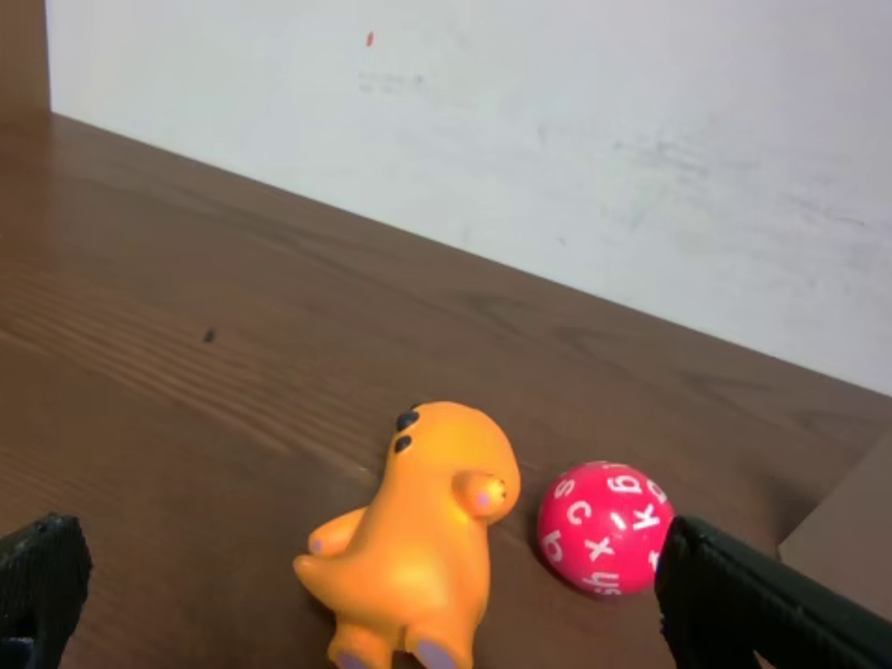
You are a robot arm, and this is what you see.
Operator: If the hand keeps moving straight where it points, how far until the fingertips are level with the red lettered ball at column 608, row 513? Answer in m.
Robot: 0.146 m.
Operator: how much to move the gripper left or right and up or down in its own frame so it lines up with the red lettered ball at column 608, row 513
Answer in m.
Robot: 0.115 m to the right; 0.127 m down.
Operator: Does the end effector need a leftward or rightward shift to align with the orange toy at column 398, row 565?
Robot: Right.
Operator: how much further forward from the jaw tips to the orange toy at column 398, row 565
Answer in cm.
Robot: 9.1 cm.
